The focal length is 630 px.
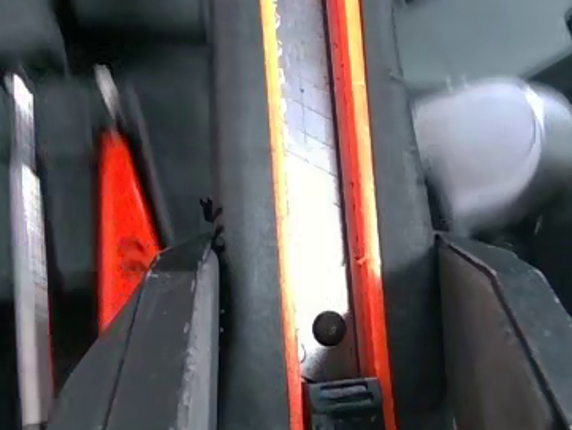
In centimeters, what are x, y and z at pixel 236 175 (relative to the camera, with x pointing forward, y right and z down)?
(10.3, -0.8, -0.6)

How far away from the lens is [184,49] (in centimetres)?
16.8

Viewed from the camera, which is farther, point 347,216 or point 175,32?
point 175,32

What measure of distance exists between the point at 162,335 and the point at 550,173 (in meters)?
0.333

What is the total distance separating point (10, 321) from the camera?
12.9 centimetres

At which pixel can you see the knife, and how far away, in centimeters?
(300, 126), 11.1 centimeters

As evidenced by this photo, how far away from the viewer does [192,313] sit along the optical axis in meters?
0.077

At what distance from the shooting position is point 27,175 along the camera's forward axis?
0.134 metres

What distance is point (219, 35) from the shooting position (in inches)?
4.54

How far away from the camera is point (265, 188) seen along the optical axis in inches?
3.98

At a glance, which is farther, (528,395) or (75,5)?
(75,5)

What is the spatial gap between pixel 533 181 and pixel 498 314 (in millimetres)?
313

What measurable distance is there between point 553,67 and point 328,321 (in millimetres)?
586

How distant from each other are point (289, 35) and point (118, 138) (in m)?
0.053

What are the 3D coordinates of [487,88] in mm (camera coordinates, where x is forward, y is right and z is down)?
(391, 125, -79)

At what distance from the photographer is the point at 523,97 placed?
372 millimetres

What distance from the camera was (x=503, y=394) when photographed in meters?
0.072

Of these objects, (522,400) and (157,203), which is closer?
(522,400)
